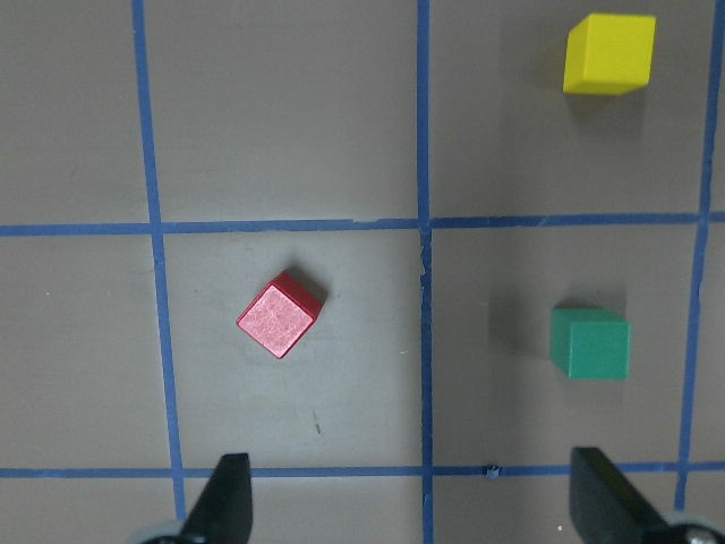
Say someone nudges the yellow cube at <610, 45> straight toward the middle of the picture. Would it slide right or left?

Left.

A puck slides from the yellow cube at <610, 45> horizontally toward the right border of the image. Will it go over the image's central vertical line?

No.

